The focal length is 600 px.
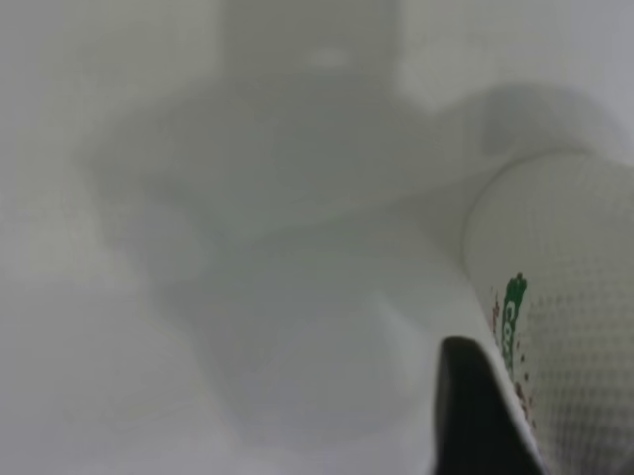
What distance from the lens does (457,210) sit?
21.0 cm

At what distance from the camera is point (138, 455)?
239 mm

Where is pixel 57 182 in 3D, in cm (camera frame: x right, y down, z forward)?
(-8.4, -2.0, 19.4)

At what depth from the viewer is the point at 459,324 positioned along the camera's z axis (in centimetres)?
22.9

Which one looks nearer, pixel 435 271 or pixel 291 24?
pixel 291 24

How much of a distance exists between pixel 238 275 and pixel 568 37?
132 millimetres

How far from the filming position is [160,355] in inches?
8.75

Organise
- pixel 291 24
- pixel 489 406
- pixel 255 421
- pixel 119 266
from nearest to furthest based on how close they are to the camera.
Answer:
pixel 489 406
pixel 291 24
pixel 119 266
pixel 255 421

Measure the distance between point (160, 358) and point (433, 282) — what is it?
0.103m

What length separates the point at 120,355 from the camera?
220 millimetres

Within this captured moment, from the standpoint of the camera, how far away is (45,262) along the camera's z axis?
20.4 cm

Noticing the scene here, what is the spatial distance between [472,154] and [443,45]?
3.7 cm

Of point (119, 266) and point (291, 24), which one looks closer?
point (291, 24)

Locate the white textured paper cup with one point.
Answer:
(570, 317)

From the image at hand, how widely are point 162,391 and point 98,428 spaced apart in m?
0.030

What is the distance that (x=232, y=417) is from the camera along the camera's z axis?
0.774 ft

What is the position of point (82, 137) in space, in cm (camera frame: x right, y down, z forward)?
(-7.4, -3.3, 18.9)

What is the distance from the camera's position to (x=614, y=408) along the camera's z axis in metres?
0.112
